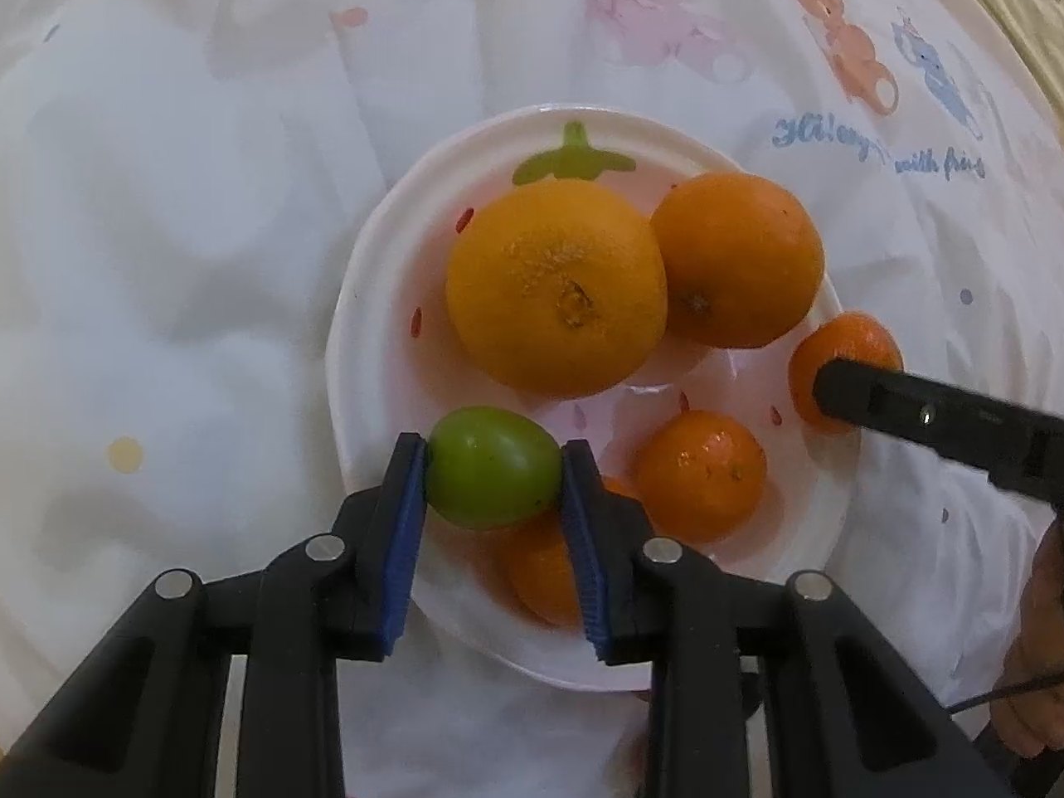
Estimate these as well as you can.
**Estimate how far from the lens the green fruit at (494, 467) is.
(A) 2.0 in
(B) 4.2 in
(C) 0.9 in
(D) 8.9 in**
B

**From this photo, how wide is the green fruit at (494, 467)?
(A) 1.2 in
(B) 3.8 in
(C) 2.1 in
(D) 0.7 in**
A

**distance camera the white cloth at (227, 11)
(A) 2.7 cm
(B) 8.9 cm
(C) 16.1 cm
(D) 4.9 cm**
C

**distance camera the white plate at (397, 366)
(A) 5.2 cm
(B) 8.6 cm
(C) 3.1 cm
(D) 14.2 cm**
D

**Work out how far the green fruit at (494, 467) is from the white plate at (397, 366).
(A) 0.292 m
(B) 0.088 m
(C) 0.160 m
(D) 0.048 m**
D

